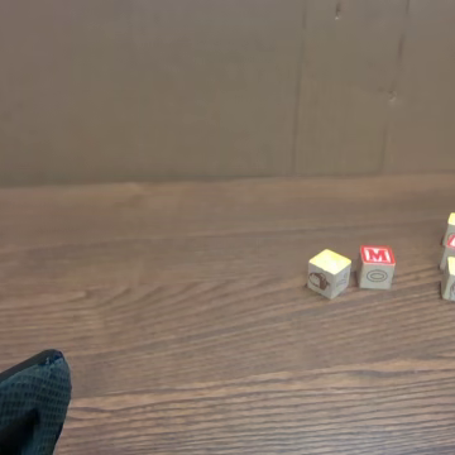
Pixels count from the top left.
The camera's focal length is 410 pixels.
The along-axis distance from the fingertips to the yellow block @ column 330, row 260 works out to 26.2 cm.
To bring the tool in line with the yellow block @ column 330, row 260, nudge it right.
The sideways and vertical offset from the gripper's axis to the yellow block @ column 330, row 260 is 5.0 cm to the right and 12.4 cm down.
